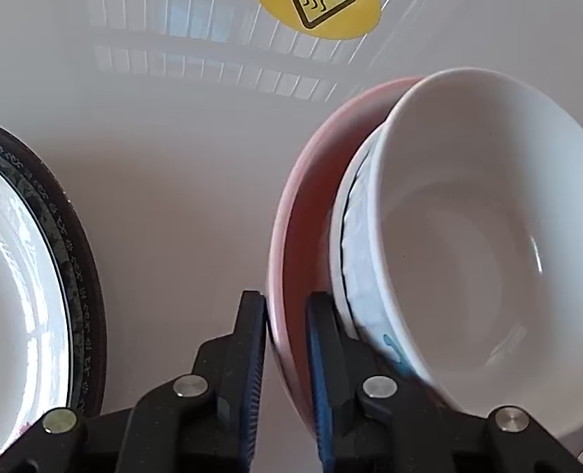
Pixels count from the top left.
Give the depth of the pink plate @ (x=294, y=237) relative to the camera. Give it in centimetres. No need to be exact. 12
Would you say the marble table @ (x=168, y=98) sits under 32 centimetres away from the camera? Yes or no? Yes
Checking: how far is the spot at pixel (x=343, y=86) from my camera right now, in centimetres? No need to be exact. 25
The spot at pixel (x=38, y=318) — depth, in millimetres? 142
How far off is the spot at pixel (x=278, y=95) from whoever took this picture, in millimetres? 232
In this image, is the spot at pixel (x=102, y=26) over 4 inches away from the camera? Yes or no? Yes
